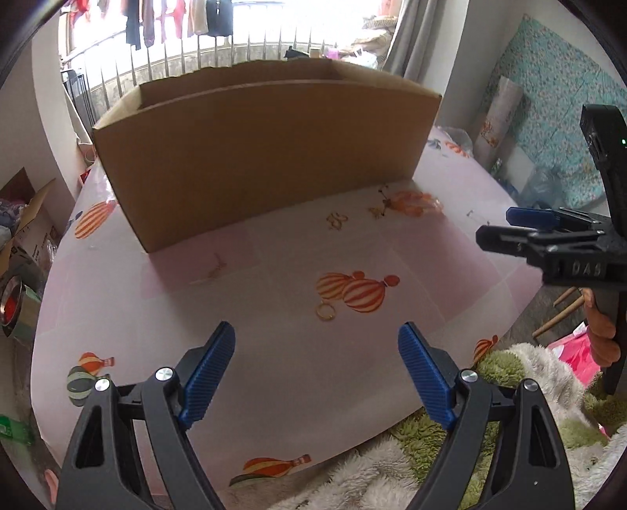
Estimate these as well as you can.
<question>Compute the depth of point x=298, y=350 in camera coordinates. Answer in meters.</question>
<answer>0.147 m</answer>
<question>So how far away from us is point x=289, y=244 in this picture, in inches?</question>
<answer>7.8 in</answer>
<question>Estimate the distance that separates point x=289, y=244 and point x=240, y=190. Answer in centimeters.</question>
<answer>6.2 cm</answer>
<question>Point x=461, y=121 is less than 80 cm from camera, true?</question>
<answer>no</answer>
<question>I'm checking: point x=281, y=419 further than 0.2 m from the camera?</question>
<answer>no</answer>
